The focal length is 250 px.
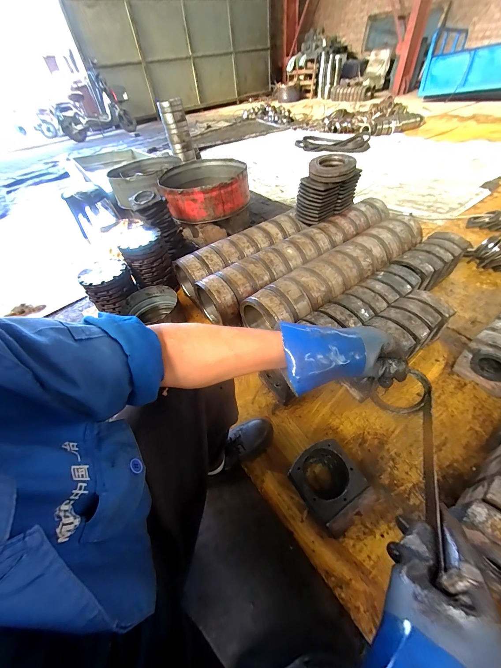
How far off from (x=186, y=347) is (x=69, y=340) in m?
0.13

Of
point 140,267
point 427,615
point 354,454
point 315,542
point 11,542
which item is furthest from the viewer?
point 140,267

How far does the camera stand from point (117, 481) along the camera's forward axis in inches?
10.28

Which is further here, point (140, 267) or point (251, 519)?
point (140, 267)

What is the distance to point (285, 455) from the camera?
2.486 feet

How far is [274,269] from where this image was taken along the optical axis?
1.07 m

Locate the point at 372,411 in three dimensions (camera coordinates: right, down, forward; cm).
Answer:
(41.1, 26.1, 83.4)

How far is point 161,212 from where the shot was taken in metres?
1.25

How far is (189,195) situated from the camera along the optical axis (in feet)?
4.25

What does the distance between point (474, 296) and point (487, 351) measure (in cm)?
48.9

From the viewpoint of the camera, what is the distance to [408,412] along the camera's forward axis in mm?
402

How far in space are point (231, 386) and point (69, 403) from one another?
0.24 metres

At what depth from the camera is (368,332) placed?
374 mm

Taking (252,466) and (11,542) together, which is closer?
(11,542)

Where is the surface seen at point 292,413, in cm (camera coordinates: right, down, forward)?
(14.4, 27.6, 85.9)

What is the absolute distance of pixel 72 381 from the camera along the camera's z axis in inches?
9.56

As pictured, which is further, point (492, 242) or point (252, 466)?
point (492, 242)

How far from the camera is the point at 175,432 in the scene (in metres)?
0.40

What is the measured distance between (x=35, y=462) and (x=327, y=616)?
2.233 feet

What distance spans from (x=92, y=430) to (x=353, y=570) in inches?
26.49

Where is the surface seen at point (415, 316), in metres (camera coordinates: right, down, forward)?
(0.560, -0.059, 0.842)

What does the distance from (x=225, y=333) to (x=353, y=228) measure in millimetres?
1125

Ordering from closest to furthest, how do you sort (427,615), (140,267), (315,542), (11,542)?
(11,542)
(427,615)
(315,542)
(140,267)
